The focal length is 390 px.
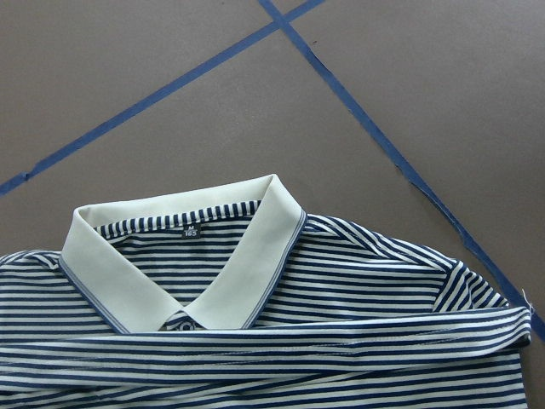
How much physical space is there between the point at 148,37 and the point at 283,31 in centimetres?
12.8

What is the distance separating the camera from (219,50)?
0.37 m

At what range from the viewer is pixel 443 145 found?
0.33 meters

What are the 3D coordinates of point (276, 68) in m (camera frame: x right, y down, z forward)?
(0.002, -0.123, 0.358)

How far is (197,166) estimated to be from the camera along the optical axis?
33.3 cm

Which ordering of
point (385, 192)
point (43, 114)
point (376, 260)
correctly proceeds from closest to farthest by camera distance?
point (376, 260)
point (385, 192)
point (43, 114)

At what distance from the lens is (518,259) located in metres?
0.30

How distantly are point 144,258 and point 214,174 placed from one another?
8.8 centimetres

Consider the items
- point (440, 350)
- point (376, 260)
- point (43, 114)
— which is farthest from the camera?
point (43, 114)

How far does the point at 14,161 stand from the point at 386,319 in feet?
1.09

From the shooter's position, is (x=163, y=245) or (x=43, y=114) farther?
(x=43, y=114)

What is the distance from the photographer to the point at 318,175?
327 millimetres

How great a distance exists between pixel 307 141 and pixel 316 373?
0.18m

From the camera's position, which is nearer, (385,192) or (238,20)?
(385,192)

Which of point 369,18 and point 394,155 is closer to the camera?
point 394,155

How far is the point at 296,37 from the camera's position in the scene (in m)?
0.37

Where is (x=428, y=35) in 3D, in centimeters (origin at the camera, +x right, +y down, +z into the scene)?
(14.3, -15.5, 36.2)

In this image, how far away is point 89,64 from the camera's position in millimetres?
368

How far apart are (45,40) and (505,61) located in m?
0.43

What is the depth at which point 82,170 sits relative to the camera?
33.6cm

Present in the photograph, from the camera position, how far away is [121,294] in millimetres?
296

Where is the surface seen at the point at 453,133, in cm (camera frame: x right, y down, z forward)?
(15.2, -5.9, 33.3)

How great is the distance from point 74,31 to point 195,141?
0.571 ft
